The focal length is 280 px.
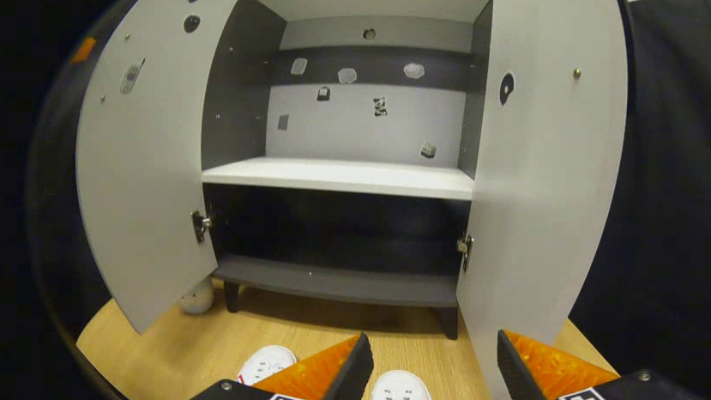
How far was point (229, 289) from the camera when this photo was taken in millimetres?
528

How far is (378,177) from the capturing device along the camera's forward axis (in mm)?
462

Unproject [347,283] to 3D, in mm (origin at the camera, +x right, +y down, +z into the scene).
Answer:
(-20, 169, 474)

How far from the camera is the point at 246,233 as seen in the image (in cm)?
66.0

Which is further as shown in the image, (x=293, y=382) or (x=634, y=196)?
(x=634, y=196)

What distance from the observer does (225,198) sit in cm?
56.0

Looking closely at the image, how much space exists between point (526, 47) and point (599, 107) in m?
0.16

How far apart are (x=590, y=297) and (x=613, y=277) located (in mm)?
135

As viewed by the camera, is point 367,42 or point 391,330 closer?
point 391,330

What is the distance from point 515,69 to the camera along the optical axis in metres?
0.23

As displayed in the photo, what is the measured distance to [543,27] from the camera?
0.521 ft

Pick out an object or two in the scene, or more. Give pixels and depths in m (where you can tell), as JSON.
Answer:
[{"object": "wooden floor", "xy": [164, 348]}, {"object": "shoe cabinet", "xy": [338, 177], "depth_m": 0.448}]

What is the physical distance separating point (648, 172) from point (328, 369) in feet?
3.24

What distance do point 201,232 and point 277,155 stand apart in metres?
0.34

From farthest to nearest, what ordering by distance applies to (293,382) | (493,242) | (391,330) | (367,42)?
(367,42)
(391,330)
(493,242)
(293,382)

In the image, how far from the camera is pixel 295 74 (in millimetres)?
653

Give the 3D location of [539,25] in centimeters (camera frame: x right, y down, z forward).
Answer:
(15.7, -19.9, 16.5)

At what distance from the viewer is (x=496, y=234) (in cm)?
27.6
